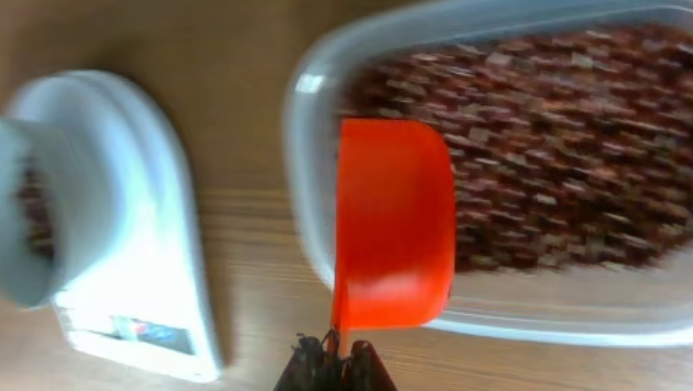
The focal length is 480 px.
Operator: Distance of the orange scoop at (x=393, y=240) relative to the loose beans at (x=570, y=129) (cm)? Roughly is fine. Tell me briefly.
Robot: Around 12cm, point to point.
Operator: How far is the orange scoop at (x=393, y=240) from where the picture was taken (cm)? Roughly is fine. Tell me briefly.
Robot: Looks like 10cm.
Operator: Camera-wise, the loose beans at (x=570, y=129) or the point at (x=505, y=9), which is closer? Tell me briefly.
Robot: Closer: the point at (x=505, y=9)
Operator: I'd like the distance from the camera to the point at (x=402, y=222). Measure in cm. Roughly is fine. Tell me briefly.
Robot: 10cm or so.
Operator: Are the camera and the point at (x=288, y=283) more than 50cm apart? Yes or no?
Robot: no
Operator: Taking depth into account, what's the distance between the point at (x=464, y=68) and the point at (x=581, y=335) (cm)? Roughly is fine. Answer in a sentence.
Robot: It comes to 10cm.
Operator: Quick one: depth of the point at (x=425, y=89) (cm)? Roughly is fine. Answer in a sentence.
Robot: It's 19cm away.
